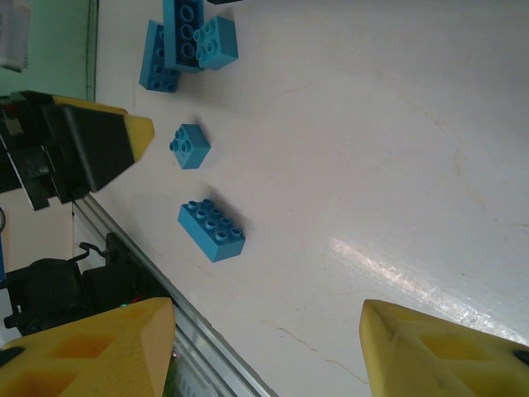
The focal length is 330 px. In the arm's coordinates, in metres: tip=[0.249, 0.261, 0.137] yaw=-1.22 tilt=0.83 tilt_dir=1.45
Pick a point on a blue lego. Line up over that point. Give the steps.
Blue lego: pixel (157, 78)
Going straight down, the gripper lands at: (423, 239)
Offset right in the image ≈ -0.255 m
Offset up in the image ≈ 0.125 m
Image right, in the arm's axes = (cos(yaw), sin(yaw)) = (cos(-1.22), sin(-1.22)) = (0.344, -0.939)
Image up, in the arm's axes = (-sin(yaw), cos(yaw)) = (0.939, 0.344)
Move = offset right × image right + offset up × image up = -0.255 × (0.344, -0.939) + 0.125 × (0.939, 0.344) = (0.030, 0.282) m
New position = tip + move = (0.249, 0.261) + (0.030, 0.282) = (0.279, 0.543) m
Length of the move = √(0.030² + 0.282²) = 0.284 m
Lined up before the move (within 0.02 m)? 0.284 ≥ 0.02, so no
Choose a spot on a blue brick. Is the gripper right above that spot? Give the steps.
Blue brick: pixel (213, 231)
Going straight down, the gripper lands at: (423, 239)
Offset right in the image ≈ -0.167 m
Offset up in the image ≈ -0.020 m, after correcting for the viewing angle (in raw pixels, the point is above the landing spot)
Image right, in the arm's axes = (cos(yaw), sin(yaw)) = (cos(-1.22), sin(-1.22)) = (0.344, -0.939)
Image up, in the arm's axes = (-sin(yaw), cos(yaw)) = (0.939, 0.344)
Move = offset right × image right + offset up × image up = -0.167 × (0.344, -0.939) + (-0.020) × (0.939, 0.344) = (-0.076, 0.150) m
New position = tip + move = (0.249, 0.261) + (-0.076, 0.150) = (0.173, 0.411) m
Length of the move = √((-0.076)² + 0.150²) = 0.168 m
Lined up (within 0.02 m)? 0.168 ≥ 0.02, so no
